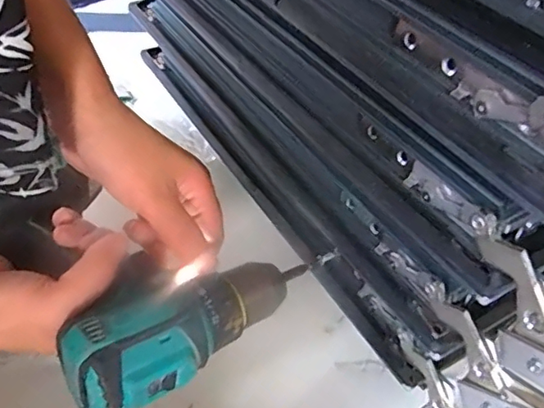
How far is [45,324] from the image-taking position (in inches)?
11.88

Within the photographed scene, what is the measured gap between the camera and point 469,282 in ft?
0.803

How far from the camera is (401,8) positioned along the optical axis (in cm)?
24.6

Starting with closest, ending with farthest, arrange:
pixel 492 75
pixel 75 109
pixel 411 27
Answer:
1. pixel 492 75
2. pixel 411 27
3. pixel 75 109

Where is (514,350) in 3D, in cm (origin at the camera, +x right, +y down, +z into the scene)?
(10.9, 6.6, 24.4)

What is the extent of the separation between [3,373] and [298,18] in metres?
0.335

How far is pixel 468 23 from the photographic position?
0.221 metres

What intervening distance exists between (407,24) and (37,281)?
0.240 m

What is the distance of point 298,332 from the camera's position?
447 mm

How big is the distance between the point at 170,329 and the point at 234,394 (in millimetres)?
142

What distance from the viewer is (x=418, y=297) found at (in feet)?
1.044

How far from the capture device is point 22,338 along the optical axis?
303 millimetres

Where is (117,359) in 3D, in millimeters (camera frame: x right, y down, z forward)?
(-79, 79, 276)

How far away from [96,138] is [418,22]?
0.190 meters

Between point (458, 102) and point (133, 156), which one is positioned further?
point (133, 156)

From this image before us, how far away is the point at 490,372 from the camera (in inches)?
10.75

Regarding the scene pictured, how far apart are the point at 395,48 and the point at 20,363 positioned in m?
0.354

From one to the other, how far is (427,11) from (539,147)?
0.257 ft

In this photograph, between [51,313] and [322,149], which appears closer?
[51,313]

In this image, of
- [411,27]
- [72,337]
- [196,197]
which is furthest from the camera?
[196,197]

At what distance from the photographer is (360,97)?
0.306 m

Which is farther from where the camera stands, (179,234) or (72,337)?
(179,234)

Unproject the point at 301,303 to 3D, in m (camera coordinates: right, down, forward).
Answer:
(0.026, 0.086, 0.465)
